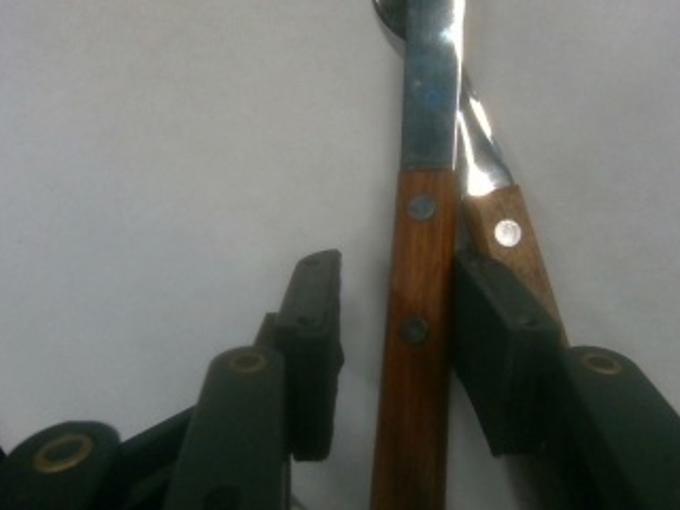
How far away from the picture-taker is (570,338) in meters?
0.109

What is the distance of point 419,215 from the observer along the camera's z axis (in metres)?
0.092

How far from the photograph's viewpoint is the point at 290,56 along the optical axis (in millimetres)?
128

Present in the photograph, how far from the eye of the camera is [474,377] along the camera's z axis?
0.080 metres

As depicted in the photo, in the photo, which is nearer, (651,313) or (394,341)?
(394,341)

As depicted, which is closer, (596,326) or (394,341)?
(394,341)

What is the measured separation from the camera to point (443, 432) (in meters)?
0.083

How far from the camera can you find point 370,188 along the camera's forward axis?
4.72 inches

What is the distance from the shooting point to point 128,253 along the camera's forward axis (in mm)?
122

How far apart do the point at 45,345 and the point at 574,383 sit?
0.121m

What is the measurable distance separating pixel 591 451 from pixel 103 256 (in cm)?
11.7

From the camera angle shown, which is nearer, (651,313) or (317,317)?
(317,317)

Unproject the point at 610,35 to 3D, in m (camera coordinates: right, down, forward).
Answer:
(0.073, -0.060, 0.122)

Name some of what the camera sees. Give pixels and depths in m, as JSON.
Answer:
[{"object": "wood-handled steel knife", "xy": [417, 319], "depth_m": 0.085}]

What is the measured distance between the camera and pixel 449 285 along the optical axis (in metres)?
0.088

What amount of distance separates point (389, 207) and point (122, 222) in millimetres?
71

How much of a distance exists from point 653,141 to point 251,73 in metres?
0.108

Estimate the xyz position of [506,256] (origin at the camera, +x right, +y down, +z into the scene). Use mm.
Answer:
(32, 0, 88)
